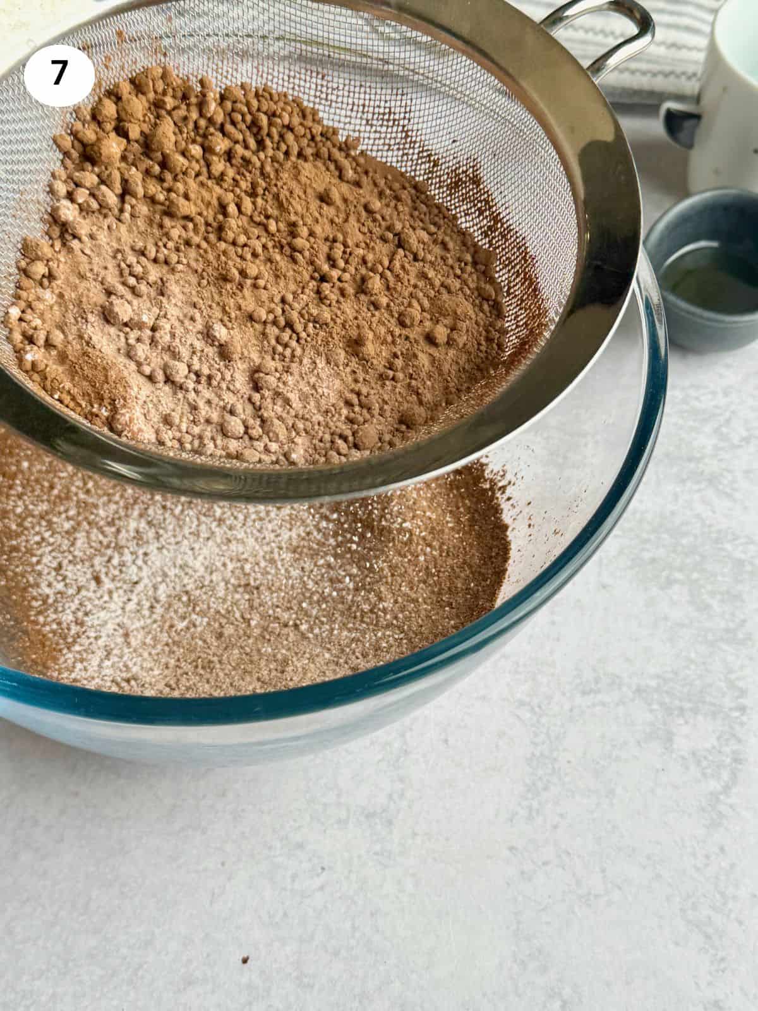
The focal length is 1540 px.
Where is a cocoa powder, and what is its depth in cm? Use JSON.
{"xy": [250, 281], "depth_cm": 45.5}
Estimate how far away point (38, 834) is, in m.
0.443
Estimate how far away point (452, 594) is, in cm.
44.7
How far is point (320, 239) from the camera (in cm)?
46.1
